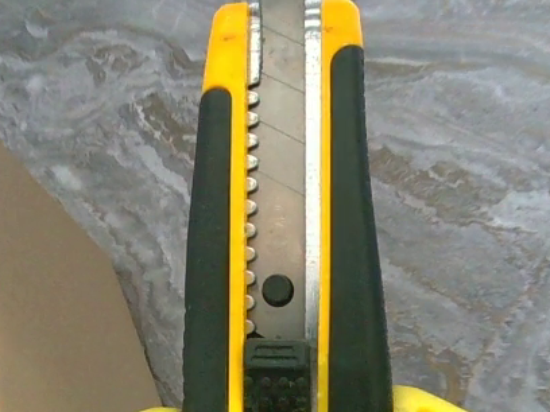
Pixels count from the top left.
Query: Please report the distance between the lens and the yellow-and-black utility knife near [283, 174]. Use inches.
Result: roughly 3.6 inches
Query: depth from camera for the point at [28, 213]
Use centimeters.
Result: roughly 22.6 centimeters
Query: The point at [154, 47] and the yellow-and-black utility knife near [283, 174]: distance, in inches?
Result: roughly 15.6 inches
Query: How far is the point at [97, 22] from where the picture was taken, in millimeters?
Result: roughly 477 millimeters
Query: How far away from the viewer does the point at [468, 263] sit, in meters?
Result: roughly 0.320 meters
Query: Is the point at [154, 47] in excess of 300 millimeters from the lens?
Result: yes
